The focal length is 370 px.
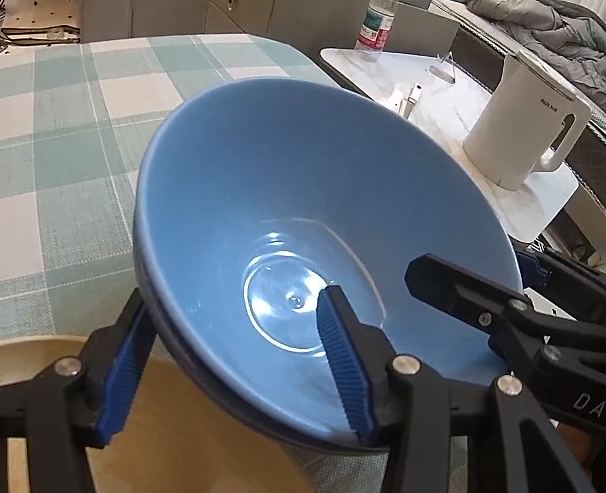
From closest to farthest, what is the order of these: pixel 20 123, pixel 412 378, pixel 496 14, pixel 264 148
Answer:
pixel 412 378, pixel 264 148, pixel 20 123, pixel 496 14

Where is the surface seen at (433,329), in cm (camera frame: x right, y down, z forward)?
(6.6, 4.2, 17.2)

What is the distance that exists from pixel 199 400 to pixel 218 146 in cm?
11.3

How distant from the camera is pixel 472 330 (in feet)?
0.50

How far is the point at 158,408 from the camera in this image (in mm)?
149

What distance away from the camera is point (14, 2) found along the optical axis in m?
1.09

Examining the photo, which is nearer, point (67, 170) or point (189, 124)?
point (189, 124)

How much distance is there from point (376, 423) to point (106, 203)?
0.746 ft

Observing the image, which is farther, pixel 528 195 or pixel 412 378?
pixel 528 195

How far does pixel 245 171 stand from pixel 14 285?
157 mm

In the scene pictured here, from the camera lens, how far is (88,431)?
0.192 feet

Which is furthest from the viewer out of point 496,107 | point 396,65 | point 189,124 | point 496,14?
point 496,14

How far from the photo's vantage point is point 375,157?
0.633ft

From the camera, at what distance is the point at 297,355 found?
0.16 meters

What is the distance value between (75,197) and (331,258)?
180 millimetres

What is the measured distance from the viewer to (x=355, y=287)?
0.19 m

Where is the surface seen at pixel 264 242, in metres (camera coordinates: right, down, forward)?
(-0.019, -0.002, 0.182)

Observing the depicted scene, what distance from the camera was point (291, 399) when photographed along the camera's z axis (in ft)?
0.43

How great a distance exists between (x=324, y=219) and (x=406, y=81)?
2.310ft

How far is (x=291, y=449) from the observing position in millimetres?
174

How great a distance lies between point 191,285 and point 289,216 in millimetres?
72

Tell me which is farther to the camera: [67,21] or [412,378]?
[67,21]

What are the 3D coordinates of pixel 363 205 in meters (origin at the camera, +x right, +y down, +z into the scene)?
(0.034, -0.022, 0.199)
